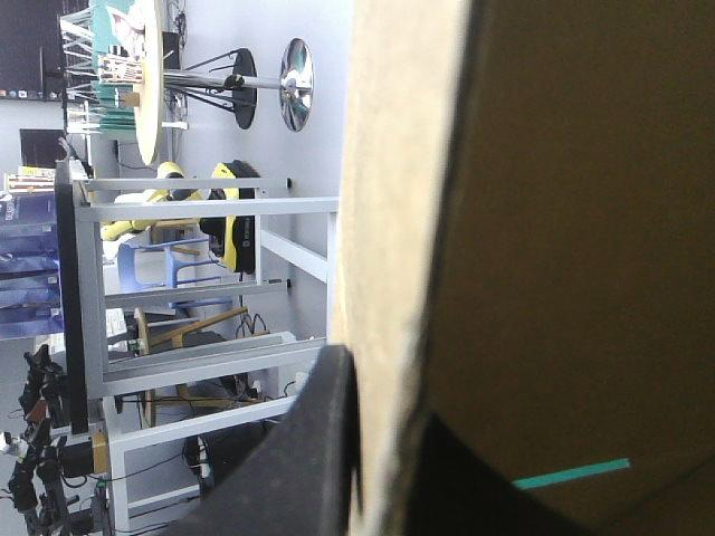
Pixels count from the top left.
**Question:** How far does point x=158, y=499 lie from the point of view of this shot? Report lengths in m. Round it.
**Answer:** 2.47 m

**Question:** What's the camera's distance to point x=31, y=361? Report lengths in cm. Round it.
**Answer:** 260 cm

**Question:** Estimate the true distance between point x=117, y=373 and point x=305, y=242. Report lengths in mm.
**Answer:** 1283 mm

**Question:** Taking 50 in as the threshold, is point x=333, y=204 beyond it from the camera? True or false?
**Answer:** true

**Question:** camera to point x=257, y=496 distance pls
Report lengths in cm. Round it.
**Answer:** 7 cm

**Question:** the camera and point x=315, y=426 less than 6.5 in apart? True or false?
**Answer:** true

